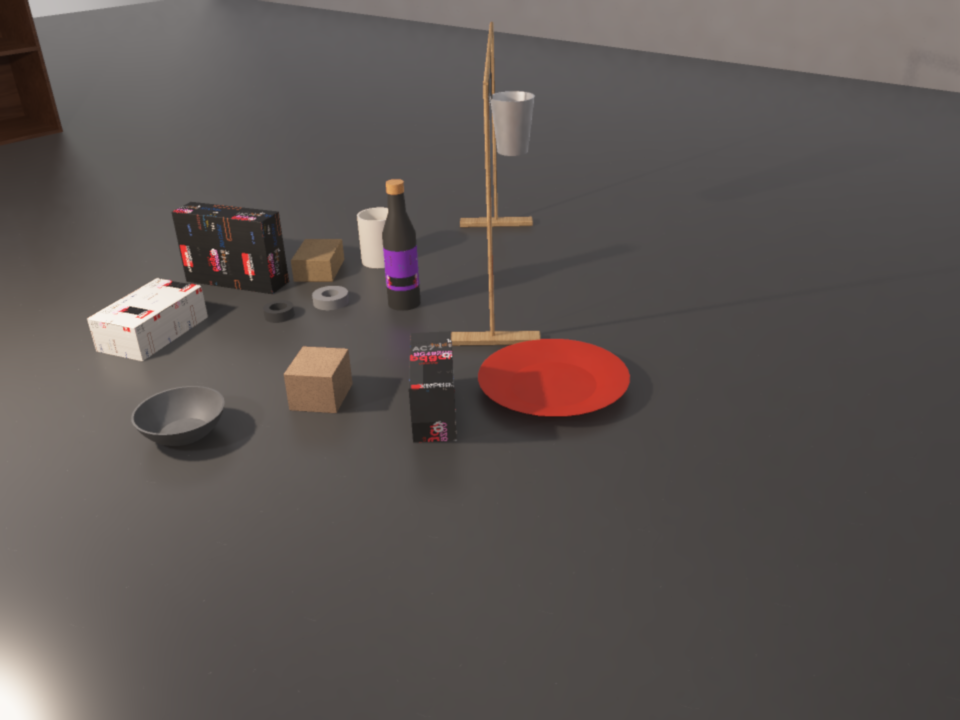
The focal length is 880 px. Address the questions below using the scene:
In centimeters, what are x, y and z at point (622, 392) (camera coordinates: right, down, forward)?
(20.9, 4.8, 128.9)

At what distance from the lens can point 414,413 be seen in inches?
47.40

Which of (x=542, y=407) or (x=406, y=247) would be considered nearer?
(x=542, y=407)

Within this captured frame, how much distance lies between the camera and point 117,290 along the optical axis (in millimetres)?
1708

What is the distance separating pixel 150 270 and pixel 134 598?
966 mm

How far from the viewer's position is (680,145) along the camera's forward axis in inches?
95.95

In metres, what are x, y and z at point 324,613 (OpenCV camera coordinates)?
(-0.169, 0.275, 0.953)

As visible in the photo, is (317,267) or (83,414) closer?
(83,414)

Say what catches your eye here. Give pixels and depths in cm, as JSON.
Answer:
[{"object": "box", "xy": [231, 247], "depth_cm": 165.0}, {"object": "cup", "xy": [512, 121], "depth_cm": 163.8}]

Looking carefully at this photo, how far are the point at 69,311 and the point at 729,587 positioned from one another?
1.28m

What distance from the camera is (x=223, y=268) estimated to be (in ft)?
5.52

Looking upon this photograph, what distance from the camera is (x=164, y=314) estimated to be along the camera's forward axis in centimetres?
148.6

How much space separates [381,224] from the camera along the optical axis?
171.9 centimetres

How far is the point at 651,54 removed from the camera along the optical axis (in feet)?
11.67

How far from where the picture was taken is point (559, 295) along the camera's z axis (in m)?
1.63

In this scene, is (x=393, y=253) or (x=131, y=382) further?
(x=393, y=253)

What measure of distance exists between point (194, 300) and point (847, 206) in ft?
4.67

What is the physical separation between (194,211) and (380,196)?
579mm
